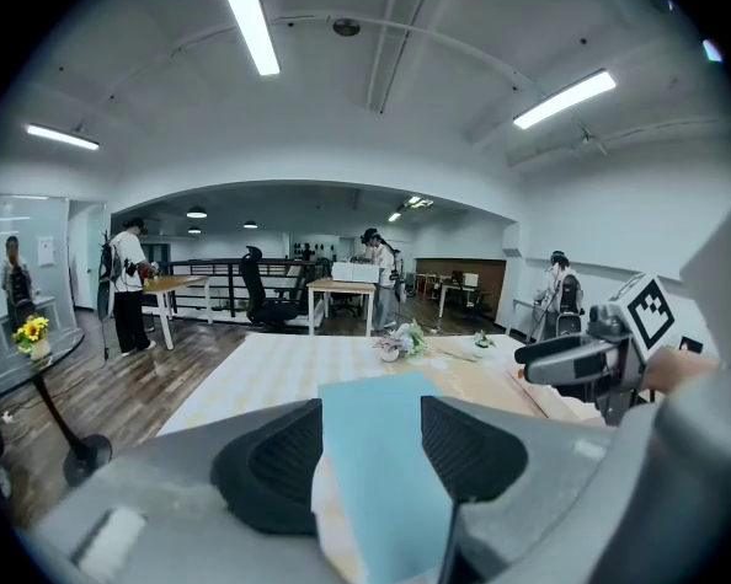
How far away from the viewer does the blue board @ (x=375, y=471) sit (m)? Somewhere near 0.168 meters.
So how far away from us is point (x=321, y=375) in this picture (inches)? Estimated at 17.9 inches.
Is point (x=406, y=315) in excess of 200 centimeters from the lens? yes
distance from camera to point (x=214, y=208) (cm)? Its depth is about 452.1 centimeters.
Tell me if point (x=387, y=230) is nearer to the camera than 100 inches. no
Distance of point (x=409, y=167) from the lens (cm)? Somewhere near 243.5 centimeters.
